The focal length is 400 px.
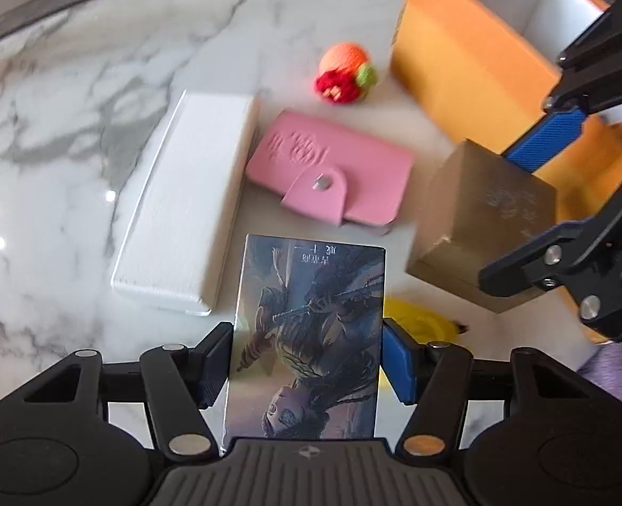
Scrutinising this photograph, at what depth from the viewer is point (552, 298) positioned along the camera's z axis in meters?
0.244

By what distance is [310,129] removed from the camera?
26.1 centimetres

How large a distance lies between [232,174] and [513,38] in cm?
19.0

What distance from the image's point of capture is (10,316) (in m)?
0.210

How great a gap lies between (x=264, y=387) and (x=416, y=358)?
4.8cm

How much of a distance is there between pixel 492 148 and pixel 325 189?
12.3 cm

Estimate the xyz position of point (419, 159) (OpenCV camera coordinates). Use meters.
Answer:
(0.080, -0.068, 0.282)

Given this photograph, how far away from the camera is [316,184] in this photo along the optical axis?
241 millimetres

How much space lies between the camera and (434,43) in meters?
0.251

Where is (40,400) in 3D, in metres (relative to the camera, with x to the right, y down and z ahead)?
(-0.059, 0.034, 0.069)

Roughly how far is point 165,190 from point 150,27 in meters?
0.235

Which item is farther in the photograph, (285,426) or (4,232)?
(4,232)

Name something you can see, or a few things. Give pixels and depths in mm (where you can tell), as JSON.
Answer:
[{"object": "pink card wallet", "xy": [329, 170], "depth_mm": 245}, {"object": "gold box", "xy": [481, 223]}, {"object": "marble table", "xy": [56, 132], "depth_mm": 273}, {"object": "open orange box", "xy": [463, 74], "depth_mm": 243}, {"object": "illustrated card box", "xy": [308, 341], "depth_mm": 126}, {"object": "white long box", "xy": [187, 197], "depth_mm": 218}]

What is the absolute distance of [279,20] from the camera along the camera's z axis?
344 millimetres

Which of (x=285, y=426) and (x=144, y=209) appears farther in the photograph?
(x=144, y=209)

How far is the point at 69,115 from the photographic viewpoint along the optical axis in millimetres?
281

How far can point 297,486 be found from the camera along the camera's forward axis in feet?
0.173

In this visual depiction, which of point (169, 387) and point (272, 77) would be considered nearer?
point (169, 387)
